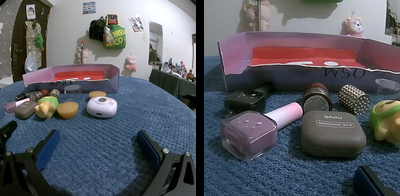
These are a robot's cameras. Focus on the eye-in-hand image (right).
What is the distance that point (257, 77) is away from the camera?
23.1 cm

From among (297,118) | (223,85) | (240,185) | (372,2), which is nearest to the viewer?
(240,185)

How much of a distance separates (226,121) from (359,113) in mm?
138

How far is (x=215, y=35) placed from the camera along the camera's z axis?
51.56 inches

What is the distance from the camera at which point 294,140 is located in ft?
0.491

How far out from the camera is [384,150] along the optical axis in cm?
14.4

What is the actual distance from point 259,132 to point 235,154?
24mm

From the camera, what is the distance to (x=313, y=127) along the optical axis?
5.38 inches

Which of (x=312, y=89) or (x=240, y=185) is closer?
(x=240, y=185)

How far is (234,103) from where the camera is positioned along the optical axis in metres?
0.169

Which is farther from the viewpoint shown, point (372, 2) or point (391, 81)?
point (372, 2)

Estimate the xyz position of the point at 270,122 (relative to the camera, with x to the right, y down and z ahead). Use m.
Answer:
(-0.023, 0.018, 0.139)

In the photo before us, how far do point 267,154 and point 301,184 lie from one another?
37 millimetres

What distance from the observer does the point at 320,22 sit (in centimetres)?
140.9

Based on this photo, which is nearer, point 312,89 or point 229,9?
point 312,89

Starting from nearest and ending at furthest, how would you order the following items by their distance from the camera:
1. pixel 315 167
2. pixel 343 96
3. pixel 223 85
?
pixel 315 167 < pixel 343 96 < pixel 223 85

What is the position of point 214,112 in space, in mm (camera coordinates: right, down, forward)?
(-90, 14, 182)

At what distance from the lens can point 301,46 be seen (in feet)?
1.451

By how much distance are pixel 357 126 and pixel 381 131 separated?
2.4cm

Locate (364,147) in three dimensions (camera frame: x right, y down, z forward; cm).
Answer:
(4.6, 3.4, 12.9)

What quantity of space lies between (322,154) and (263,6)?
1.335 m

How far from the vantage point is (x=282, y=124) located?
157mm

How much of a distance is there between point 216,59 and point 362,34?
1364 mm
